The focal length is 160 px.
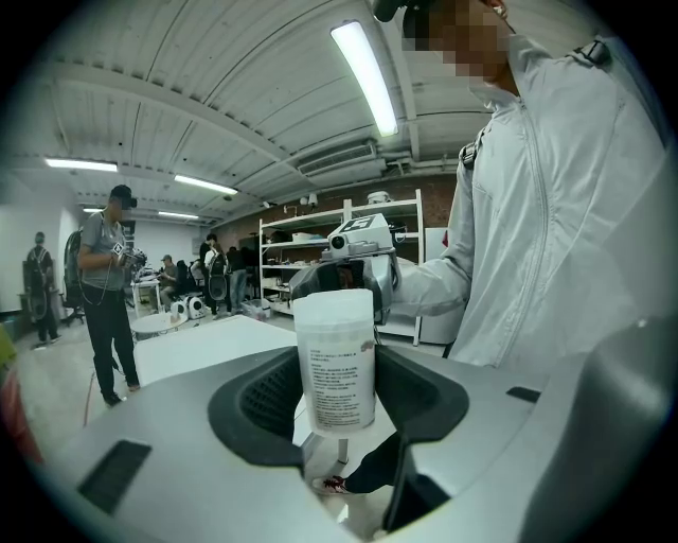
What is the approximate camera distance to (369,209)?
2346 millimetres

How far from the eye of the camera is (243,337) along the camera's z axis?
0.65 m

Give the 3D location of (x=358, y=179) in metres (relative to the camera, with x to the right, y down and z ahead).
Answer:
(0.404, -1.715, 2.935)

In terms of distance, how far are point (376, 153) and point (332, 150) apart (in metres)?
0.74

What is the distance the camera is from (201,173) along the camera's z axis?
2494mm

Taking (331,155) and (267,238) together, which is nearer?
(331,155)

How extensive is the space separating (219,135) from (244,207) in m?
3.34

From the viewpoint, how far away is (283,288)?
309.0cm

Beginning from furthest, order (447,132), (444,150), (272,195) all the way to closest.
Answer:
(272,195), (444,150), (447,132)

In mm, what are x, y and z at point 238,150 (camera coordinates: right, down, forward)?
(-1677, -1976, 2114)

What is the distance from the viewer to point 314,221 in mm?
3072

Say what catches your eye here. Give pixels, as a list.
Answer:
- grey shirt (106, 285)
- cotton swab container (337, 365)

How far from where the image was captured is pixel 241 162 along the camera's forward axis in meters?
2.49

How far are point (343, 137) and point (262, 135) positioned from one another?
1237 millimetres

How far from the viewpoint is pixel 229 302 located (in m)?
3.22

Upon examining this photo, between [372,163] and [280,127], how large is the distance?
5.006 feet

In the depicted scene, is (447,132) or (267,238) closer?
(447,132)

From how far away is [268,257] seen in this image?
3884 millimetres
